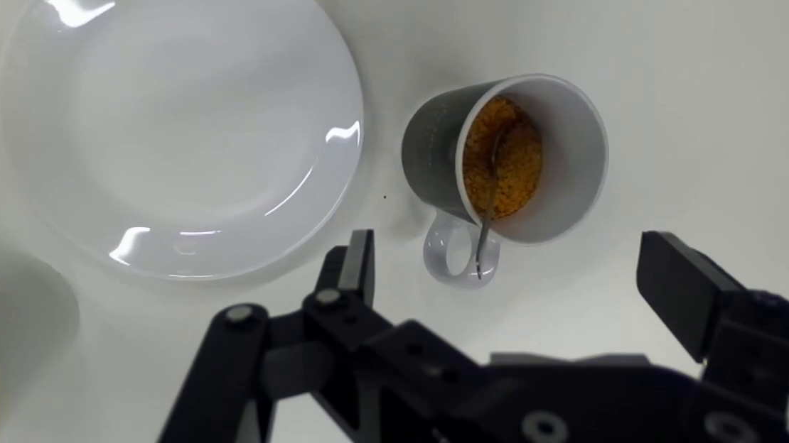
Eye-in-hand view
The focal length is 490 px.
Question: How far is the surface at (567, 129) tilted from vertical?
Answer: about 2°

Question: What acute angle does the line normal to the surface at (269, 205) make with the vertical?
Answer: about 9°

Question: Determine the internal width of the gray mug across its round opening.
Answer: about 0.084 meters

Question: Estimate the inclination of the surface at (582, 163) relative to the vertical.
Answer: about 2°

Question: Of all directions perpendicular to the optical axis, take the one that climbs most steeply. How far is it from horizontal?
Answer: about 19°

